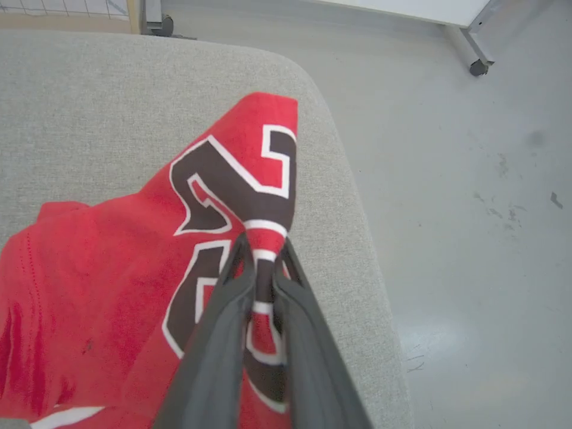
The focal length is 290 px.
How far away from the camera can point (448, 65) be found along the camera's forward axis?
3.866 feet

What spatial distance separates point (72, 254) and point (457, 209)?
2.951 ft

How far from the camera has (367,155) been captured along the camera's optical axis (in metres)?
0.867

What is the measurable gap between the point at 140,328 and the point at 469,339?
742mm

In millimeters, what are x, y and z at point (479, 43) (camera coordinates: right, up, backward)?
(790, 698, -1269)

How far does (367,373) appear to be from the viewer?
0.242 metres

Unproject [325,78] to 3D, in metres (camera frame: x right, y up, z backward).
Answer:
(0.124, 0.432, -0.954)

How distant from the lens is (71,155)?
0.230m

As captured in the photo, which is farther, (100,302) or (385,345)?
(385,345)

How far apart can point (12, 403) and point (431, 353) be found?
687 mm

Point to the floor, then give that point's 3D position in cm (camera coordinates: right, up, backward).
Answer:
(495, 208), at (59.8, 1.6, -90.9)

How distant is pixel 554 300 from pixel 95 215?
1034 mm

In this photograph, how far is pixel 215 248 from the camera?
122mm

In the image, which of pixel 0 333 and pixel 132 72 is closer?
pixel 0 333

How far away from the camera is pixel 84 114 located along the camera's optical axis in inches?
9.90

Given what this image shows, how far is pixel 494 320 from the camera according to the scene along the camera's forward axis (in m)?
0.719

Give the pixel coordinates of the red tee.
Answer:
(108, 257)

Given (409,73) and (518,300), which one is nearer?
(518,300)

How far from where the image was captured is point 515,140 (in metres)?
1.072
